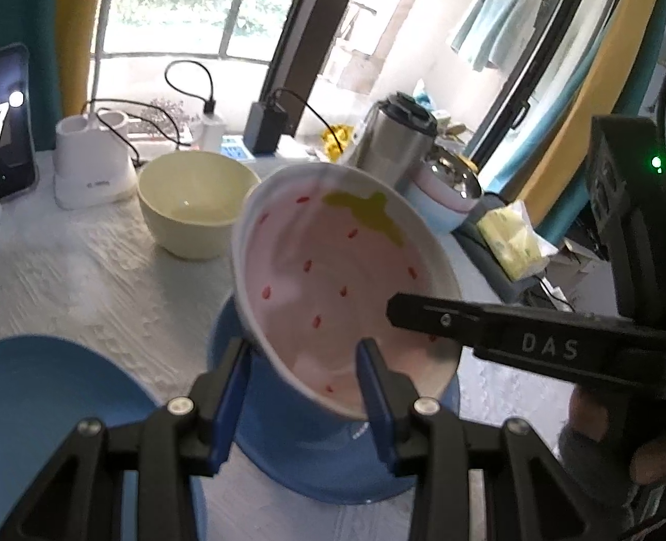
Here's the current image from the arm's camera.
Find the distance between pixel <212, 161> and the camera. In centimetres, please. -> 29.9 cm
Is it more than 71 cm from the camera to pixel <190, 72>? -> Yes
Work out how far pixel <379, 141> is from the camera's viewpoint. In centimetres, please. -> 35.7 cm
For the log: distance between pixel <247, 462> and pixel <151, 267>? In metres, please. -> 0.187 m
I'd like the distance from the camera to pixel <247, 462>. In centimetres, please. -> 18.8 cm
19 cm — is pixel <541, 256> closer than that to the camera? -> No
